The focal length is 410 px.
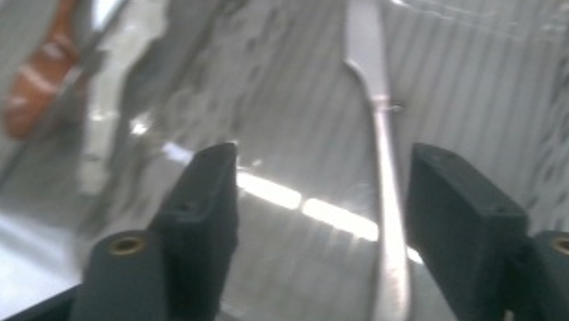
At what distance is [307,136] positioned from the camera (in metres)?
0.215

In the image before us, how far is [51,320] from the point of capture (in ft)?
0.209

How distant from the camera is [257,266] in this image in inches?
7.68

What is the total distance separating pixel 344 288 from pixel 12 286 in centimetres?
16.4

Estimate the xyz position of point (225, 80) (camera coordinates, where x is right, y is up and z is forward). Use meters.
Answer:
(-0.027, 0.037, 0.184)

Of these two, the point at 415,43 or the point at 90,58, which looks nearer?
the point at 90,58

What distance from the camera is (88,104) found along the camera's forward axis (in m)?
0.162

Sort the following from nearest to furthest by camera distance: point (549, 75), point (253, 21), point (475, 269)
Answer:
point (475, 269), point (253, 21), point (549, 75)

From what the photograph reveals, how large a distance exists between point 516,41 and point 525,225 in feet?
0.643

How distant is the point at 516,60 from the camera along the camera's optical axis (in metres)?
0.221

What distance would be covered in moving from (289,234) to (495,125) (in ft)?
0.399

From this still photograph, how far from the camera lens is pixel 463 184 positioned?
80 millimetres

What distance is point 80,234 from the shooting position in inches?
8.01

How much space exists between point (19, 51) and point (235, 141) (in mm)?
156

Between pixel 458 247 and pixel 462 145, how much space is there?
5.67 inches

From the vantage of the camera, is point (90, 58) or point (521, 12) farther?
point (521, 12)

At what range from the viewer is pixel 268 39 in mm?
213

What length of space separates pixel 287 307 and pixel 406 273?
56mm

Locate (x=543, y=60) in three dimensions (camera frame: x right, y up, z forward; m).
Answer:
(0.144, 0.056, 0.220)

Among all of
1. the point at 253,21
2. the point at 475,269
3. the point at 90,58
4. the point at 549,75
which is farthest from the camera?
the point at 549,75

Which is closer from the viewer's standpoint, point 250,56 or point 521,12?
point 250,56

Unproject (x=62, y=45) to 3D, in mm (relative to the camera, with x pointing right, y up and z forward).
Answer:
(-128, 67, 231)

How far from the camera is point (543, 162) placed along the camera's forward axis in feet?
0.631
